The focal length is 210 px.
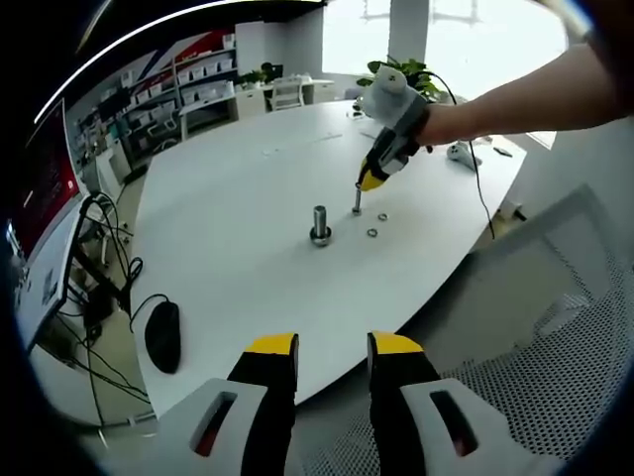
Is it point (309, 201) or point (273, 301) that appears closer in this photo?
point (273, 301)

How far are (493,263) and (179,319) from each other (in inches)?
20.43

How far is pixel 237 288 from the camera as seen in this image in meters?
0.288

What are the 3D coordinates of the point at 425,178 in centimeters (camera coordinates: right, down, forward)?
(26.5, -16.6, 50.4)

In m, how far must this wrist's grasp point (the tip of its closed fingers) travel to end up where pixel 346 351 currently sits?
0.137

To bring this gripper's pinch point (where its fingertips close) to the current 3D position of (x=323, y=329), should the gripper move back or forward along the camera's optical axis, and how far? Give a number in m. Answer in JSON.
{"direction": "forward", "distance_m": 0.125}

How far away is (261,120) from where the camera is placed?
918 millimetres

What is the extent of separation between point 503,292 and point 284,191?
18.19 inches

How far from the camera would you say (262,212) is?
403 mm

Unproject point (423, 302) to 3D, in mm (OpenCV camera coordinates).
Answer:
(139, 90, 270)

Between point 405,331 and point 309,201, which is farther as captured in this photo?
point 309,201

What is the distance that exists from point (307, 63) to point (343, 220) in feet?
17.824

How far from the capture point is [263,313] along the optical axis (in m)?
0.262

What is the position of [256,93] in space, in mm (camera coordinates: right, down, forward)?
(-1045, -2141, 2373)

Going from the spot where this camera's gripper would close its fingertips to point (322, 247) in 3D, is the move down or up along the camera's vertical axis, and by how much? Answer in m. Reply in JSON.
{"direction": "up", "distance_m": 0.039}

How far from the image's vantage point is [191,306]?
260 millimetres

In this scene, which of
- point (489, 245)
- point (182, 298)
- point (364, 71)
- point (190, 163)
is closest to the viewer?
point (182, 298)

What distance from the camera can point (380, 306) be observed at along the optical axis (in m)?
0.270

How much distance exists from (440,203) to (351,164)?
0.848 ft

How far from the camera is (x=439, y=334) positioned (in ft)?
0.762

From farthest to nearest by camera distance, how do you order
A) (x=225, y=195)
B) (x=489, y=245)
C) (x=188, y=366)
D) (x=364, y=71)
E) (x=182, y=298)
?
(x=364, y=71) → (x=225, y=195) → (x=489, y=245) → (x=182, y=298) → (x=188, y=366)

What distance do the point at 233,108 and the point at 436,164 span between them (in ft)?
10.854

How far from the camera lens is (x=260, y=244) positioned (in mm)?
347

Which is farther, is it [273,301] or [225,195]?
[225,195]

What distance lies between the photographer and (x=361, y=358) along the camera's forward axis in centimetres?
22.2

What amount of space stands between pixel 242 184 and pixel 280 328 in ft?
1.218

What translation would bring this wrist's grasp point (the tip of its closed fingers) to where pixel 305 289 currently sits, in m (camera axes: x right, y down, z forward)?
(-0.029, 0.019, 0.166)
